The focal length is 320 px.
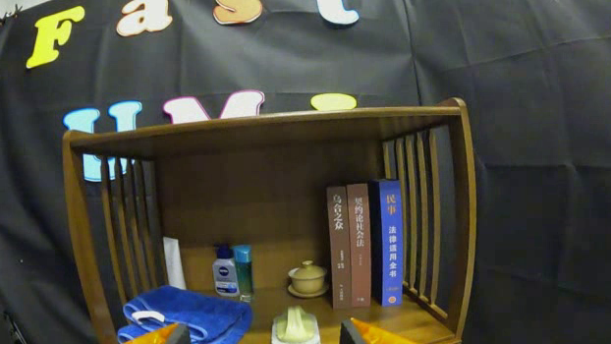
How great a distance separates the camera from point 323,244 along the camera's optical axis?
72.7cm

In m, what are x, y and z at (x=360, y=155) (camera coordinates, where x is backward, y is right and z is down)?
(-0.752, 0.129, -0.044)

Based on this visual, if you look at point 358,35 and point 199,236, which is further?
point 358,35

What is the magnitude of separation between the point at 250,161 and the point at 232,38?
0.67 metres

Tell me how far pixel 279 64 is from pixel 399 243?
0.84 meters

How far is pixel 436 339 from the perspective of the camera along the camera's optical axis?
400 mm

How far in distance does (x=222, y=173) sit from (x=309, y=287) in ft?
1.14

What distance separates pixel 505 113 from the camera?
2.857 ft

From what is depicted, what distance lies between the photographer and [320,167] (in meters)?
0.74

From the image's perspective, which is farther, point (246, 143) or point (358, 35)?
point (358, 35)

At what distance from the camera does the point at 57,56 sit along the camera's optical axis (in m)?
0.95

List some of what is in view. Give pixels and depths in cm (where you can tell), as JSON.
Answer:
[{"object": "countertop", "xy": [396, 320], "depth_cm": 49.0}, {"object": "folded blue towel", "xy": [191, 320]}, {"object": "small lidded cup", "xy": [306, 278], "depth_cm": 62.6}, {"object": "wooden cabinet", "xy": [270, 238], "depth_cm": 71.6}]

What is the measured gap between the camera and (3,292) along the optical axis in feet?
2.61

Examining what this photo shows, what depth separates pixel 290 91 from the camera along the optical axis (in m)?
1.09

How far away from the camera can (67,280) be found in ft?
2.95

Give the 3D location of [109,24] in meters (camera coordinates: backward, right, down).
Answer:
(-1.004, -0.767, -0.718)

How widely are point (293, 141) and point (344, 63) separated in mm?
681

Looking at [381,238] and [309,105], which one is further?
[309,105]
